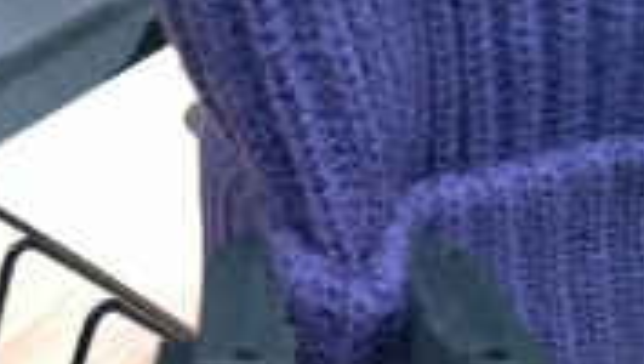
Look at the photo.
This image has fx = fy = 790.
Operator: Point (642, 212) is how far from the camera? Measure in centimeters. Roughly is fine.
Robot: Around 11 centimeters.
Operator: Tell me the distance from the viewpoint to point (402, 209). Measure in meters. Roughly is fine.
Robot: It's 0.10 meters away.
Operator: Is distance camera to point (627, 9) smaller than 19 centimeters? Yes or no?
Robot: yes
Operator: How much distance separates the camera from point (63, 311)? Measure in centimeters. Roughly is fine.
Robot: 40 centimeters.
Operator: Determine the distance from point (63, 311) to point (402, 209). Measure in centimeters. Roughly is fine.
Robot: Estimated: 34 centimeters.
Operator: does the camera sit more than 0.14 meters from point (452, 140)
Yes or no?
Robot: no
